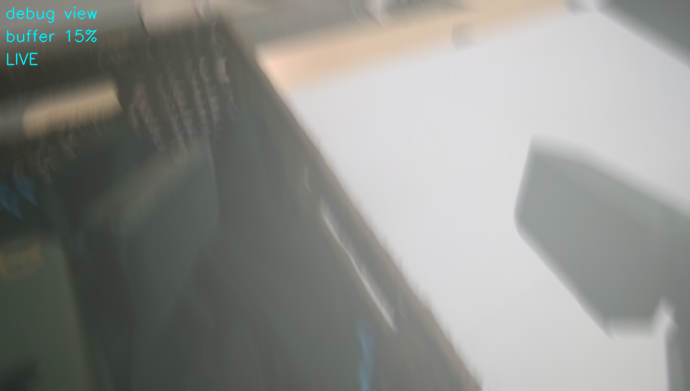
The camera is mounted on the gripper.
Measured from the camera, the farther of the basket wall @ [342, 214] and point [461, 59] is point [461, 59].
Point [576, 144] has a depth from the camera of 15.0 in.
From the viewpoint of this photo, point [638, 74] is 18.6 in away.
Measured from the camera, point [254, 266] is 8.0 in away.
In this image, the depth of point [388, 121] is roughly 14.6 in.
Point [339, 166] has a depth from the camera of 13.0 in.
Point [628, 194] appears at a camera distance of 2.7 in.
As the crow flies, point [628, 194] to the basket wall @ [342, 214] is 4.7 in.
